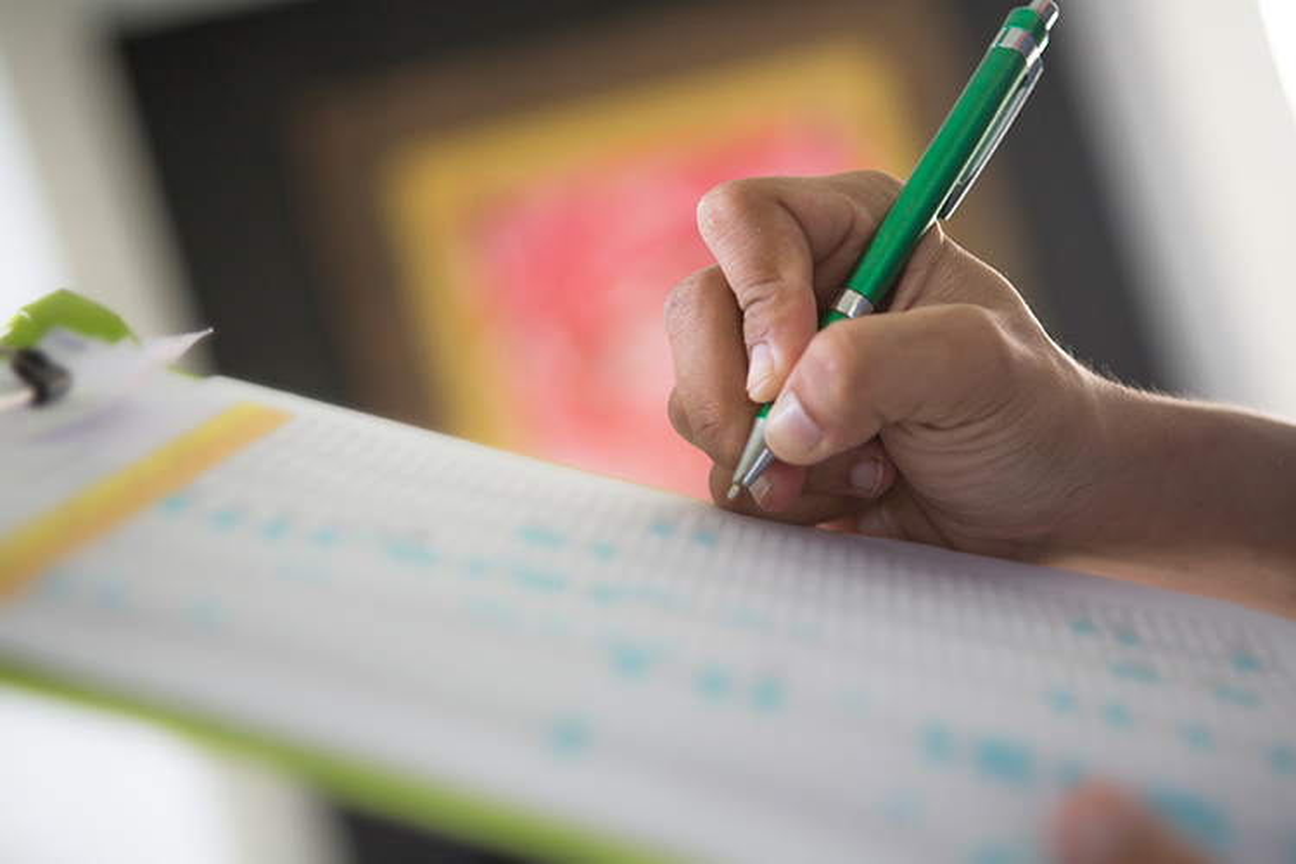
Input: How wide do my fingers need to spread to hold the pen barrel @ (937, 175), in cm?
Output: 0.9 centimeters
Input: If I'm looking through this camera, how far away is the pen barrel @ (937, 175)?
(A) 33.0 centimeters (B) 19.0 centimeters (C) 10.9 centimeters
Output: B
